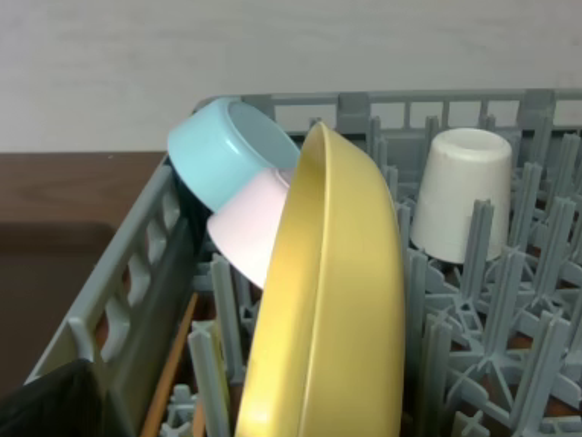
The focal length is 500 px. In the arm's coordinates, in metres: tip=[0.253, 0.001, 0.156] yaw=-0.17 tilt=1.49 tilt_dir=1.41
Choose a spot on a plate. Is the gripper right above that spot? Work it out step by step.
Plate: at (326, 328)
Going straight down, the gripper lands at: (334, 401)
Gap right in the picture: about -0.001 m
Gap up in the picture: about -0.001 m
Picture right, in the arm's axes = (cos(yaw), sin(yaw)) = (cos(-0.17), sin(-0.17)) = (0.986, -0.169)
Picture up, in the arm's axes = (-sin(yaw), cos(yaw)) = (0.169, 0.986)
Move = gap right * picture right + gap up * picture up = -0.001 * (0.986, -0.169) + (-0.001) * (0.169, 0.986) = (-0.001, -0.001) m
New position = tip + move = (0.253, 0.001) + (-0.001, -0.001) = (0.252, 0.000) m
Length of the move = sqrt((-0.001)^2 + (-0.001)^2) = 0.001 m
Lined up (within 0.02 m)? 0.001 < 0.02, so yes
